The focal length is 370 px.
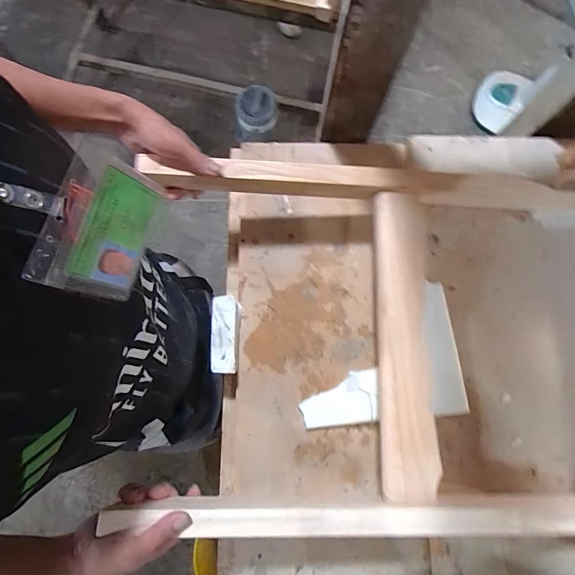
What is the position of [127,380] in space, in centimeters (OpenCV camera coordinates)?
(-17.4, 10.1, 39.8)

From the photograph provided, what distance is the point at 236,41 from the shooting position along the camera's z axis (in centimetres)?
172.8

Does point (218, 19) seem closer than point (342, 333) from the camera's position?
No

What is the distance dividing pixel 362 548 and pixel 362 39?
0.749 m

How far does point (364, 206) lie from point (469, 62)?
1602 mm

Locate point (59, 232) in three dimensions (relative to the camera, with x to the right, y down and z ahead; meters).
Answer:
(-0.152, -0.037, 0.245)

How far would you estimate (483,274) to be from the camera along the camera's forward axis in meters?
0.632

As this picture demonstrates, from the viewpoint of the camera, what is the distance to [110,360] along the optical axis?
0.333 meters

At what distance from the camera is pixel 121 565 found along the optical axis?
1.317ft

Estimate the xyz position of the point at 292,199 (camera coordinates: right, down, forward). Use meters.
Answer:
(0.009, -0.164, 0.683)

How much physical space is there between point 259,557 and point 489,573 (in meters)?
0.342

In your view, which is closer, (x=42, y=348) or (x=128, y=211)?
(x=42, y=348)

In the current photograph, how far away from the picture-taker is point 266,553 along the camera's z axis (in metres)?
0.565

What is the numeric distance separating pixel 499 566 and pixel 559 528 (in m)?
0.134

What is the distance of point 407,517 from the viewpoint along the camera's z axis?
18.39 inches

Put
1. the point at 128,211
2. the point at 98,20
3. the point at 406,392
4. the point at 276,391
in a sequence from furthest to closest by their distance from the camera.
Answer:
the point at 98,20 → the point at 276,391 → the point at 406,392 → the point at 128,211

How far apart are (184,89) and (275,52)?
1.511ft

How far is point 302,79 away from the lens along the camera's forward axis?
170.9cm

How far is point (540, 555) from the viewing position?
543 mm

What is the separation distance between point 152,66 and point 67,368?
68.24 inches

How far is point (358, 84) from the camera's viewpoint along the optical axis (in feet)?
1.964

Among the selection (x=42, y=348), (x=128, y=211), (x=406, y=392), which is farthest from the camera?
(x=406, y=392)

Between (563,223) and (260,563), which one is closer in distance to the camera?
(260,563)
